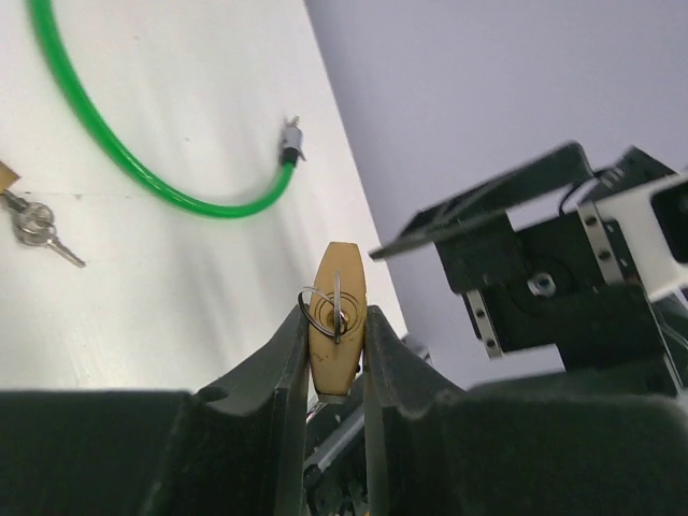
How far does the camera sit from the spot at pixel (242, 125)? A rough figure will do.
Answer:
47 cm
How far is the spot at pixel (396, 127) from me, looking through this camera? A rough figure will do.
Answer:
73 cm
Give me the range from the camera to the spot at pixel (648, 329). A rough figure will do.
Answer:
21 cm
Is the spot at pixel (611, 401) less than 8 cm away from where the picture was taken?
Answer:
Yes
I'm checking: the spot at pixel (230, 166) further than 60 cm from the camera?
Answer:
No
